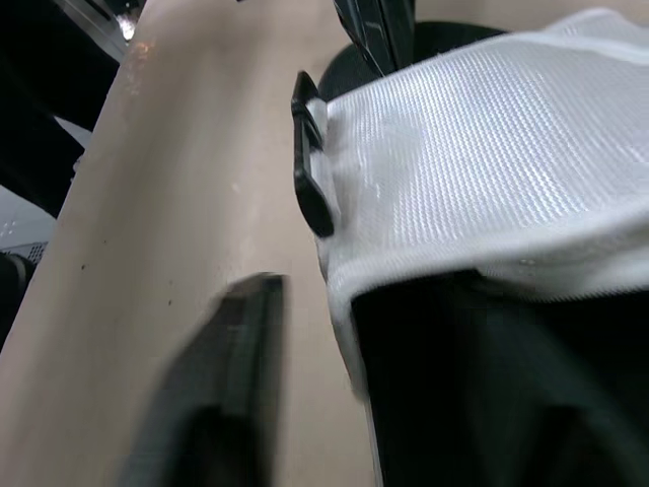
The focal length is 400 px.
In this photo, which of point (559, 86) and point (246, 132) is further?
point (246, 132)

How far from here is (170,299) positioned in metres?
0.173

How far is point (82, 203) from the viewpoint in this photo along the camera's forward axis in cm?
21.4

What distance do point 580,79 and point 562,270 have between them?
0.055 meters

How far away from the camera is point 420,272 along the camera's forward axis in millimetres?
77

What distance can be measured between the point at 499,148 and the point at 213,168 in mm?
156

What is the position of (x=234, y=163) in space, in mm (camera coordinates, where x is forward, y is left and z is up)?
(208, 47, 43)

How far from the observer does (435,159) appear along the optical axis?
9.6 cm

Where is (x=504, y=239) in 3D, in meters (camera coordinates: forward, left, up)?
(0.077, -0.035, 0.001)

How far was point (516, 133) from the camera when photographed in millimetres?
93

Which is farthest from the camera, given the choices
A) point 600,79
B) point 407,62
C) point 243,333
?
point 407,62

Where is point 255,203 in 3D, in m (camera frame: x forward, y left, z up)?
(0.191, 0.034, 0.020)

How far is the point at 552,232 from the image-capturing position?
74 mm

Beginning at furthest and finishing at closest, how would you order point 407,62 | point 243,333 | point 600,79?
point 407,62, point 600,79, point 243,333

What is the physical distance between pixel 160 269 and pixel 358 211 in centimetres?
12.8

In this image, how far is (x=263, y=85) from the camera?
0.751 ft

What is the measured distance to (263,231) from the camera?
180 mm

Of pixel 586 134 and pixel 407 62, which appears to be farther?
pixel 407 62

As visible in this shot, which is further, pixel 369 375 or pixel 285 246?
pixel 285 246

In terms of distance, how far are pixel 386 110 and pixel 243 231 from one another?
0.094m

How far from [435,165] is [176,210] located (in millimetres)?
148

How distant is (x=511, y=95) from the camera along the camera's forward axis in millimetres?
102

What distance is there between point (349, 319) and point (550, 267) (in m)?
0.040
